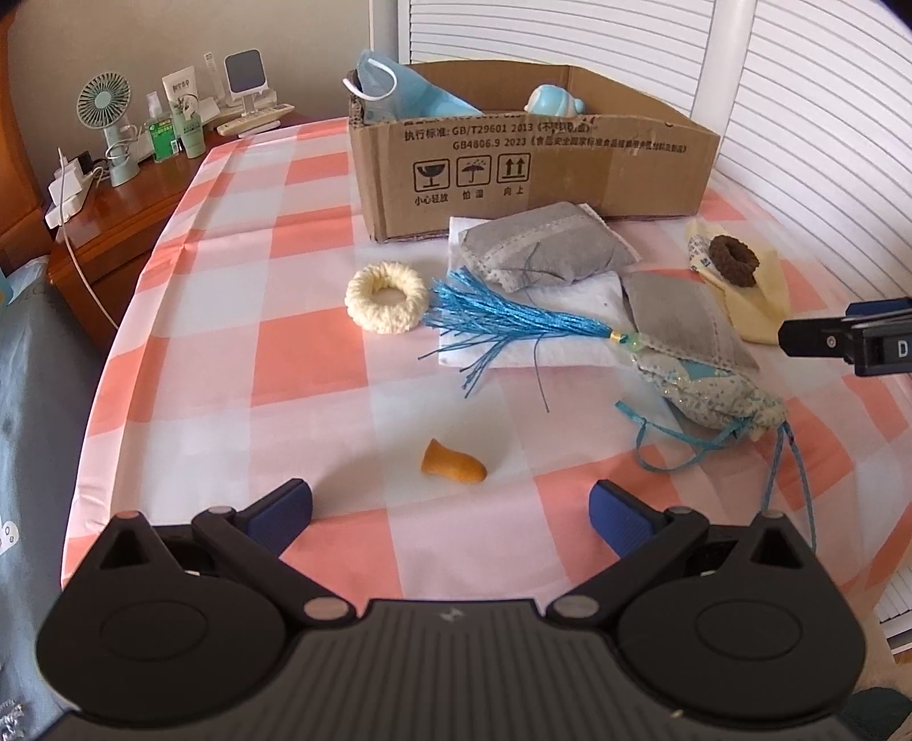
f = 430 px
To bring the cardboard box at (631, 158) to the middle of the view, should the image content be dragged left or right? left
Which side of the cream scrunchie is the inner side, facing the blue toy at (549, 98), in the image, right or left? right
Excluding the object nearer the left edge of the view, which one remains, the blue toy or the cream scrunchie? the blue toy
Which side edge of the image is the cardboard box at (631, 158) not close to, left or right? left
